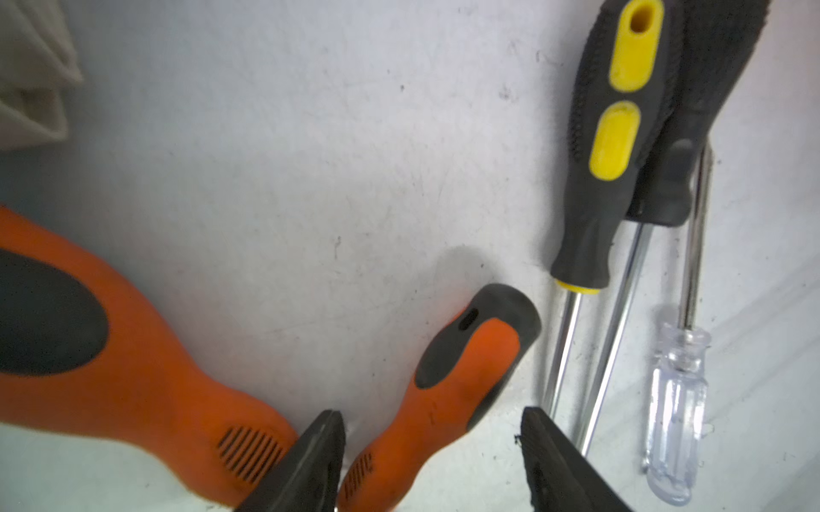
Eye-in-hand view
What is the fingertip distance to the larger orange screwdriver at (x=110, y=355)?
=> 8.0 cm
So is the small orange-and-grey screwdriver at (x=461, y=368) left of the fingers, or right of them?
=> Right
